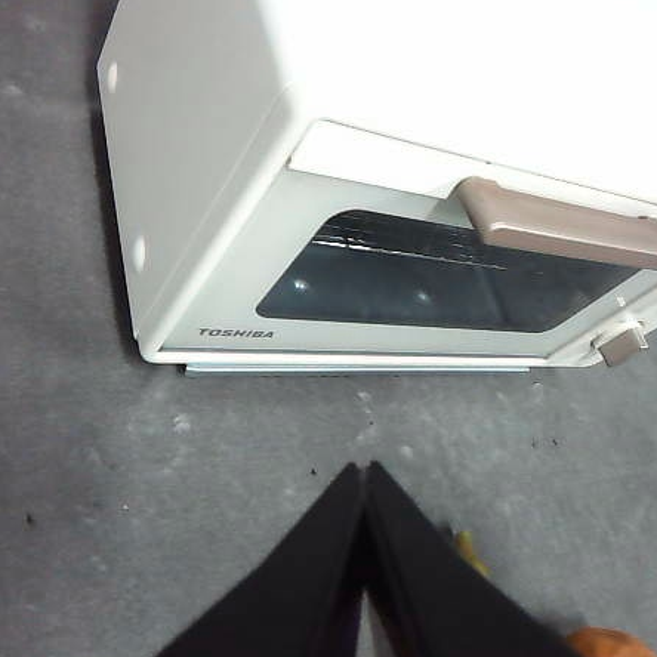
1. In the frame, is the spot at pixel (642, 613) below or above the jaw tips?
below
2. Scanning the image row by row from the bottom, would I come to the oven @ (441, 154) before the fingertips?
no
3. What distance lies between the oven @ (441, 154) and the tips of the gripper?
15.7 cm
